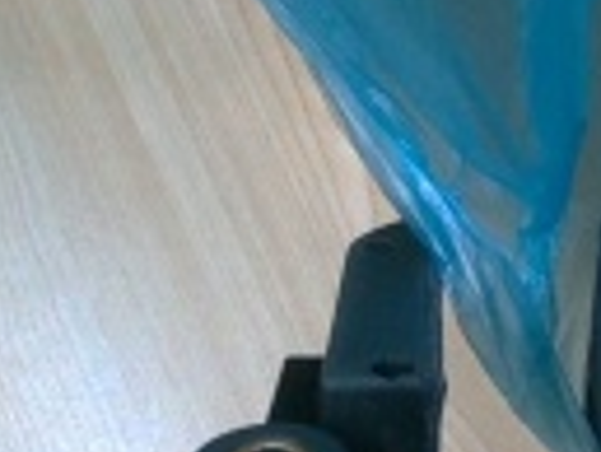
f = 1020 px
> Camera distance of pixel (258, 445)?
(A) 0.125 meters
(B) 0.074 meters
B
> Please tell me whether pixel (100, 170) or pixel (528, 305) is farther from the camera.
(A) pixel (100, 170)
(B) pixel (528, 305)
A
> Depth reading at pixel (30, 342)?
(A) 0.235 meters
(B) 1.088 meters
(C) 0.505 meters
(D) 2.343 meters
A
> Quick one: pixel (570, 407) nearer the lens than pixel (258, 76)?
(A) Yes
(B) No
A
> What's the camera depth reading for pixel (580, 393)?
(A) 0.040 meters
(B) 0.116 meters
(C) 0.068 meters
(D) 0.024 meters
B
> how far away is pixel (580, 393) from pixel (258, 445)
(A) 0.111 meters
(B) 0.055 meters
B
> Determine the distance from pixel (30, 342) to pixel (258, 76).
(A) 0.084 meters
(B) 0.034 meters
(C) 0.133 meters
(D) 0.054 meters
A
